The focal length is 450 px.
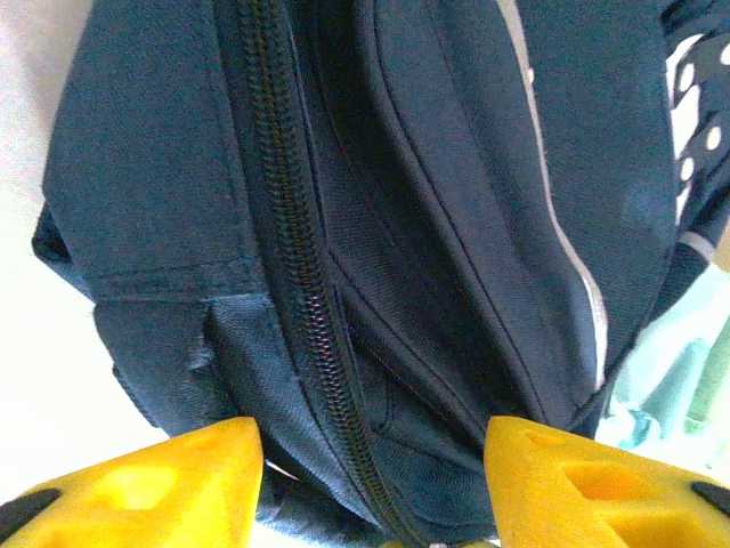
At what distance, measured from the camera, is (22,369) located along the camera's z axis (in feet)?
0.48

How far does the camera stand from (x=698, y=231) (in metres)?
0.34

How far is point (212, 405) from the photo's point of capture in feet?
0.30

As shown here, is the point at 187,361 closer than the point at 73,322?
Yes

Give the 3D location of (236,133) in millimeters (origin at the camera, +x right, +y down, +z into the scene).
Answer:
(-20, -22, 70)

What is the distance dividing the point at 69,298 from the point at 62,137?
8.3cm

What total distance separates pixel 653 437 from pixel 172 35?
1.987 ft

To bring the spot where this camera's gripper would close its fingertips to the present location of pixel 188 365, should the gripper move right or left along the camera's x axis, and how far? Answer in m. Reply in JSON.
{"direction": "left", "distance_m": 0.036}

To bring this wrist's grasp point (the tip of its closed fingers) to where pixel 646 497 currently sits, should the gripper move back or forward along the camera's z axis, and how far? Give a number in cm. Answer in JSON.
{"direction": "back", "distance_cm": 3.0}

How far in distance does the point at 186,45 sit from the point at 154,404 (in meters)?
0.07

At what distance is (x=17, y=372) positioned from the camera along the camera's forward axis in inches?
5.76

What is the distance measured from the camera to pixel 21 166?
0.431 feet

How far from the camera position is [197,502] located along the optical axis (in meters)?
0.06

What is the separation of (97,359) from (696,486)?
0.17 metres

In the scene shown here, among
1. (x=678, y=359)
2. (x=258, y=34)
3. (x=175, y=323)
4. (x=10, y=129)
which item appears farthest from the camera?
(x=678, y=359)

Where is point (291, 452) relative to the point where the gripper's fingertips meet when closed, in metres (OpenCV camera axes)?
(-0.017, 0.003, 0.000)

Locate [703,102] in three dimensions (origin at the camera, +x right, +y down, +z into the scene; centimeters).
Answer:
(20.7, -10.4, 27.3)

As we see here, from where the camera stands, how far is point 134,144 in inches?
3.13

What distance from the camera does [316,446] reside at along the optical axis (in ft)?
0.30

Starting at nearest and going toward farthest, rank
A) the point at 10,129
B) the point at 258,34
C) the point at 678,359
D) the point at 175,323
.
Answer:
the point at 258,34, the point at 175,323, the point at 10,129, the point at 678,359

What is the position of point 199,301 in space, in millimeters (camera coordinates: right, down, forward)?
(-31, 6, 82)

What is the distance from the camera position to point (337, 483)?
0.10 metres

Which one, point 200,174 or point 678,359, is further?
point 678,359

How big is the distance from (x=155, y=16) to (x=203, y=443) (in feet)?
0.24

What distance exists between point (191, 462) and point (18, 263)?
0.11 m

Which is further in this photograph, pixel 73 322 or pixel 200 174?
pixel 73 322

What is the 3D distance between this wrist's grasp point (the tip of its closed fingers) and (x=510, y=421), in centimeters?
2.8
